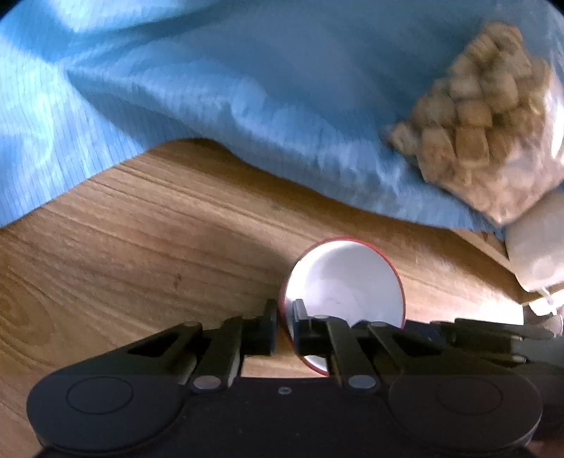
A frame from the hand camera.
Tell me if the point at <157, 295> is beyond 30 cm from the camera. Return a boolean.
false
